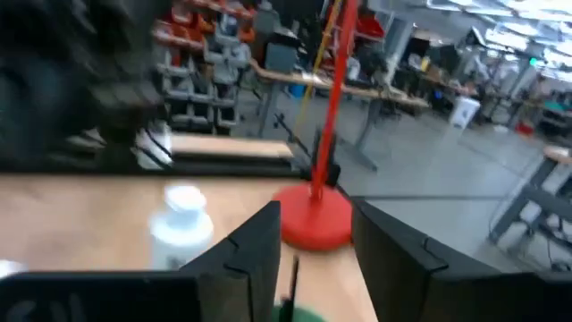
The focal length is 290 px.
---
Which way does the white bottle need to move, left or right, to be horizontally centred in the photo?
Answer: right
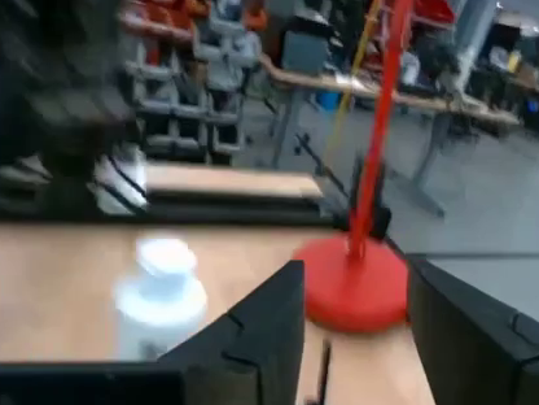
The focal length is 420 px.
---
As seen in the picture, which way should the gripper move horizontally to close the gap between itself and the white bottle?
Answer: left
